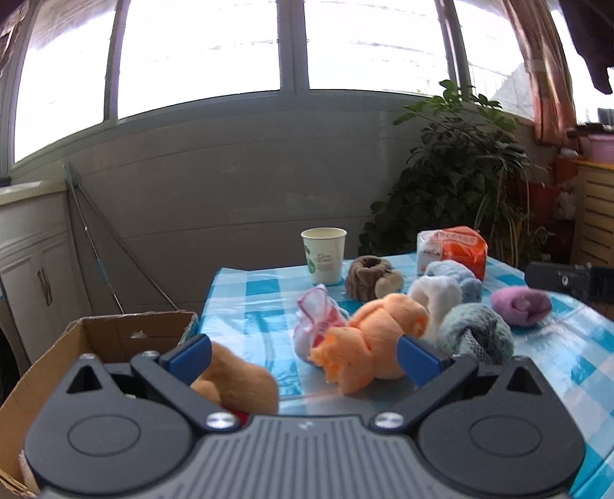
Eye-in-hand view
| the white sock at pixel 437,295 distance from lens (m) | 0.28 |
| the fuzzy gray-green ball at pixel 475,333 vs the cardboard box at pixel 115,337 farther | cardboard box |
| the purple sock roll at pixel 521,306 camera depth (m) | 0.28 |
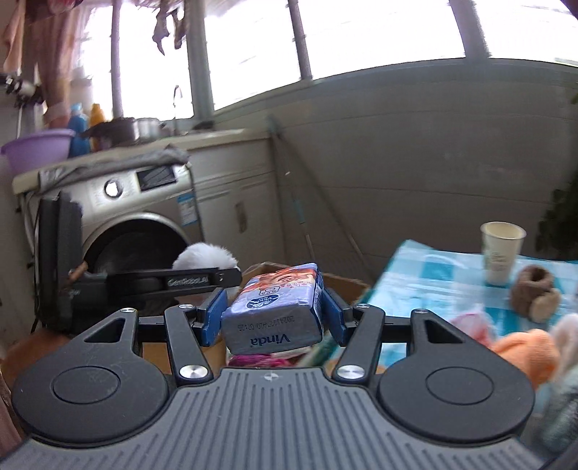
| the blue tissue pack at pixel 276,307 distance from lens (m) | 0.11 |
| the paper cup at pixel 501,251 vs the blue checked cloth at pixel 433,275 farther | blue checked cloth |
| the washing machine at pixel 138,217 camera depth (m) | 0.75 |
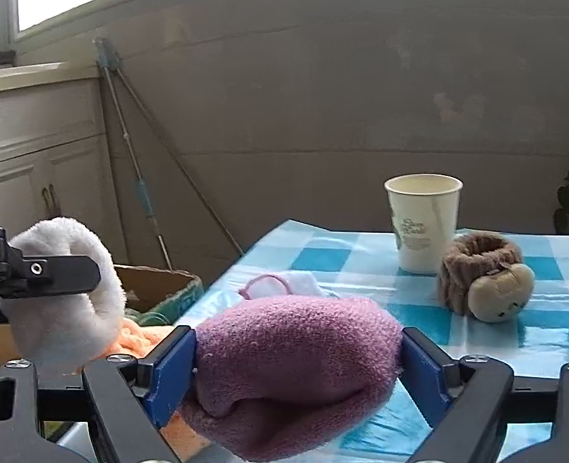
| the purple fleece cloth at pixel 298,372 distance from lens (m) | 0.11 |
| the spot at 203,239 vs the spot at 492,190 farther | spot at 203,239 |
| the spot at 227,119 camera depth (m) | 1.18 |
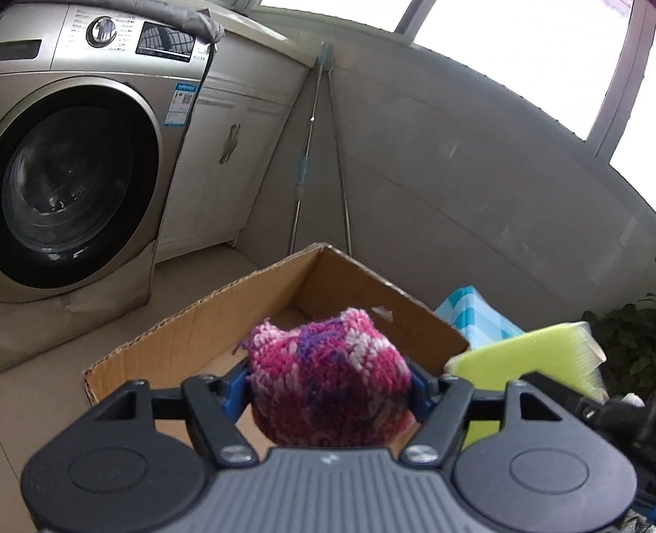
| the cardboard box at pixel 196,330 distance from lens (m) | 0.22 |
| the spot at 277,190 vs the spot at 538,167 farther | spot at 277,190 |
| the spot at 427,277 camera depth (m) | 1.04 |
